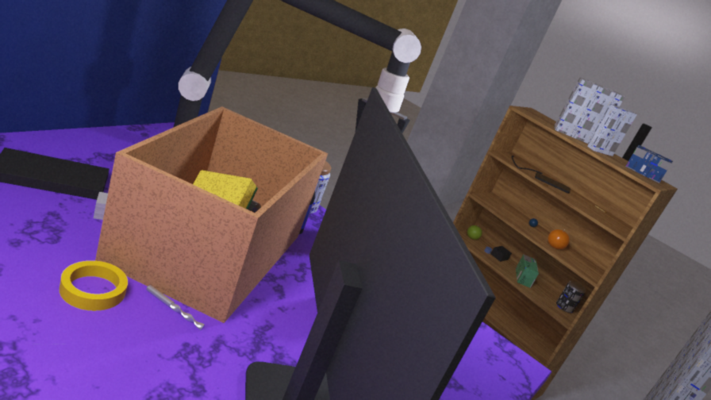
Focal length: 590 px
[request] What's the extra depth of point (x=77, y=84) beyond point (x=101, y=201)?
[reply] Around 24.1 cm deeper.
[request] What's the extra depth of point (x=315, y=203) beyond point (x=424, y=301)?
[reply] Around 89.6 cm deeper.
[request] what depth is the box @ (x=51, y=174) at
[reply] It's 120.5 cm away.
